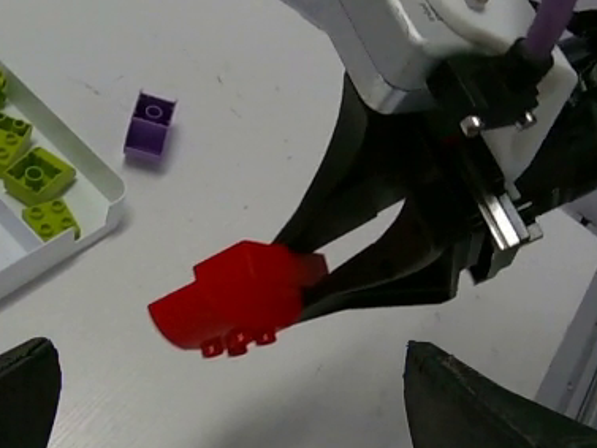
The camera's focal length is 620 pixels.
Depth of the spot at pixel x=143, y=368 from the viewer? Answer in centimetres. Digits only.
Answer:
42.3
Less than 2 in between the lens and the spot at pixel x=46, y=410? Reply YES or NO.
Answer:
NO
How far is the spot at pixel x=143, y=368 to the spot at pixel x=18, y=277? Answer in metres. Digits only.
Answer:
0.107
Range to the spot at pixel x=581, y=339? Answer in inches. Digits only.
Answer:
23.1
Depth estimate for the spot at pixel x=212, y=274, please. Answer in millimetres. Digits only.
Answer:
251
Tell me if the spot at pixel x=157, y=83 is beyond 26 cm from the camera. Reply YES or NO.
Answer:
YES
